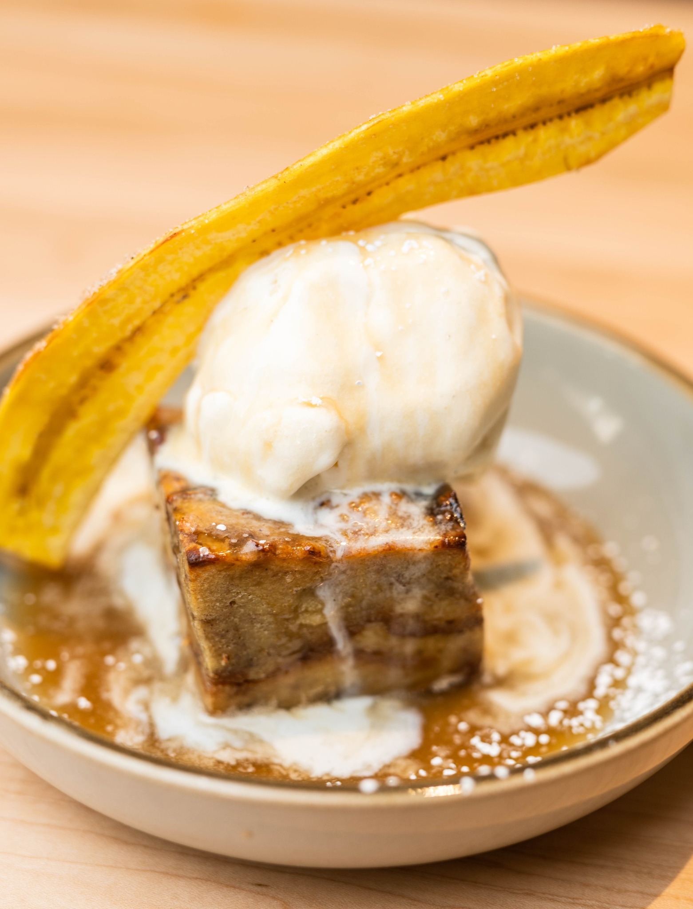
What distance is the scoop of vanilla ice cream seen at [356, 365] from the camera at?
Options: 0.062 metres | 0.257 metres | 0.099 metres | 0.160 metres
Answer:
0.257 metres
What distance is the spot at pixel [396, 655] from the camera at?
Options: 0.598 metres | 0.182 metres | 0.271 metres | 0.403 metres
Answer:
0.271 metres
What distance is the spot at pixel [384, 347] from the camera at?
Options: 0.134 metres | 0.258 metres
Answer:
0.258 metres
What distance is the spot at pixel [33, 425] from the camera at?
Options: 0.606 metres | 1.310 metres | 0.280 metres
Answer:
0.280 metres
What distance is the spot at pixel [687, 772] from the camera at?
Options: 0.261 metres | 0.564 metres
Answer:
0.261 metres
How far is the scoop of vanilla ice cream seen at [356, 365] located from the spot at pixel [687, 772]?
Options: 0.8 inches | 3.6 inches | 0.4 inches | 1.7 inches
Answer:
3.6 inches
